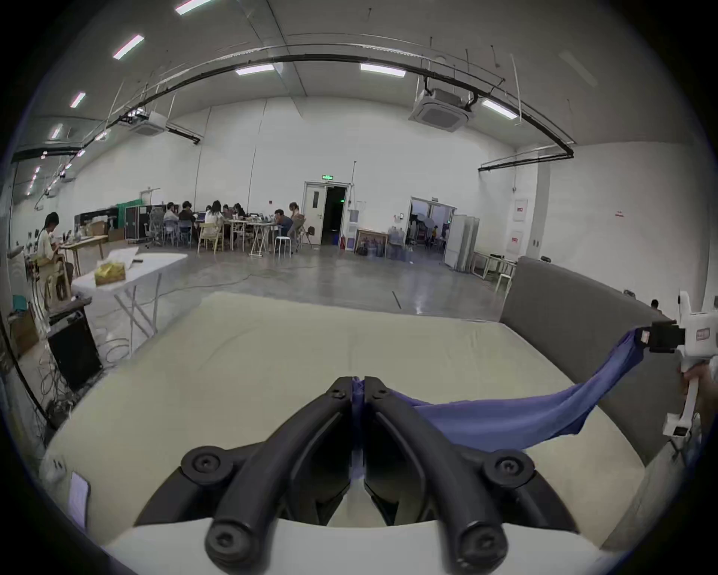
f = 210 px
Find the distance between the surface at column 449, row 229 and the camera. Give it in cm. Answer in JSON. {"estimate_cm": 690.0}
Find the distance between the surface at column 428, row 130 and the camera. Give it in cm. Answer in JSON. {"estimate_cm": 579.8}
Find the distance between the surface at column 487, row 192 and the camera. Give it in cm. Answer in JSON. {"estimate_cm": 657.4}
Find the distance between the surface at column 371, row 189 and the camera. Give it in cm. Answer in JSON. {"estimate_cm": 652.4}
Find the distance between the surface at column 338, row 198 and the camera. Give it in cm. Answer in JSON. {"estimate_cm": 680.9}
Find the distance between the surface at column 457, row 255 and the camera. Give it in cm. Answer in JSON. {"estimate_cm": 631.2}
